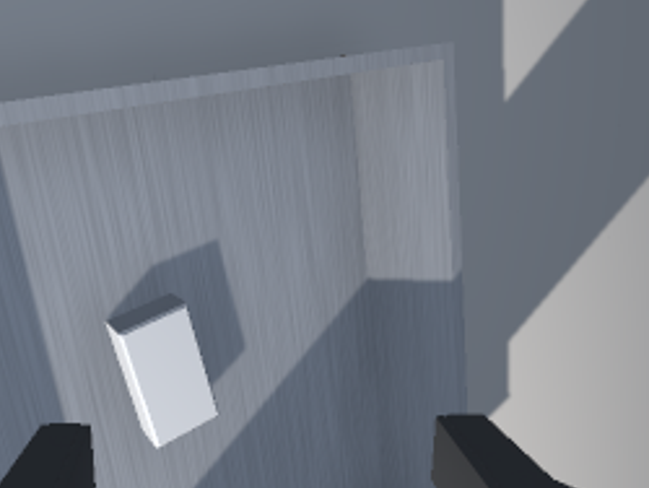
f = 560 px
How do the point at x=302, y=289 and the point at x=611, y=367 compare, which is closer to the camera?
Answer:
the point at x=302, y=289
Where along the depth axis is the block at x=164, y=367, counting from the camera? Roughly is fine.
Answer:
approximately 25 centimeters
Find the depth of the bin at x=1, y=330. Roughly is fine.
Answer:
approximately 22 centimeters
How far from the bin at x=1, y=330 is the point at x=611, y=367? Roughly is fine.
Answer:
approximately 51 centimeters
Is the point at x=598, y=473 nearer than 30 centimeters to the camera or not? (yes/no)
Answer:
no
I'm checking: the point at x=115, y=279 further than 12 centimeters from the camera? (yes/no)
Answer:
yes
